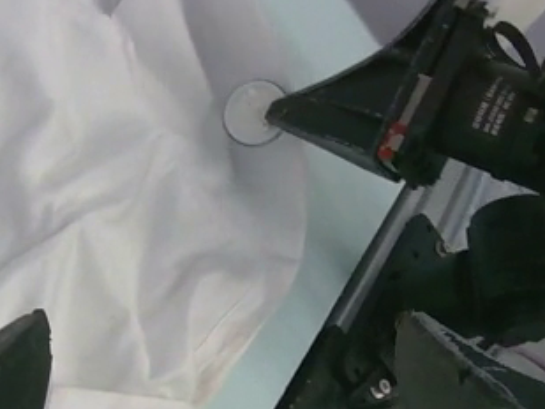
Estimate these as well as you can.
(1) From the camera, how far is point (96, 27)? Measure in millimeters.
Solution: 404 millimeters
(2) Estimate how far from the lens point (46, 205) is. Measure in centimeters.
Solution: 33.5 centimeters
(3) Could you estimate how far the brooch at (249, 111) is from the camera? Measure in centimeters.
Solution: 43.9 centimeters
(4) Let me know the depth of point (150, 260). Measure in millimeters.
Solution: 377 millimeters
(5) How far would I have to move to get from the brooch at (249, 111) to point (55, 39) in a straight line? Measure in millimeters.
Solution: 126 millimeters
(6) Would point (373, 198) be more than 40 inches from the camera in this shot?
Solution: no
